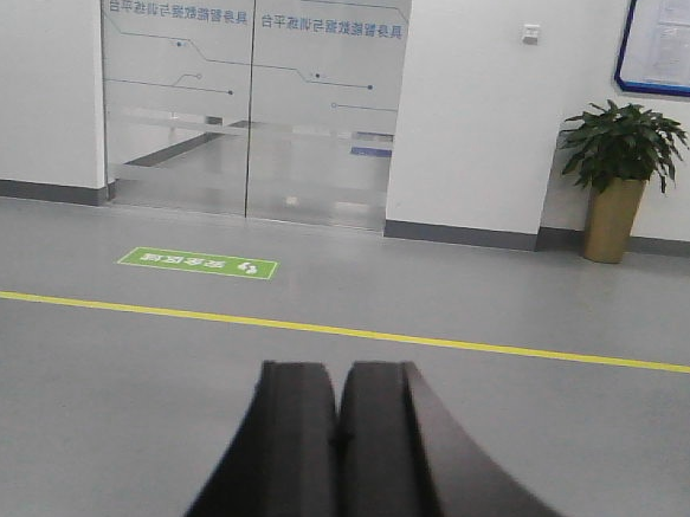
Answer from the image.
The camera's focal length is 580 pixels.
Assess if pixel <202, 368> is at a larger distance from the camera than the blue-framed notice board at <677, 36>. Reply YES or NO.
NO

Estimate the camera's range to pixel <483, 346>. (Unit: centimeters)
approximately 232.9 centimeters

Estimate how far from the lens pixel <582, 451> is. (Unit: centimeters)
approximately 172.9 centimeters

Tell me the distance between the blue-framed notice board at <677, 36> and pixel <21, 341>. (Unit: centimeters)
approximately 377.0 centimeters

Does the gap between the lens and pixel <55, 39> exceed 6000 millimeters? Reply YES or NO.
NO

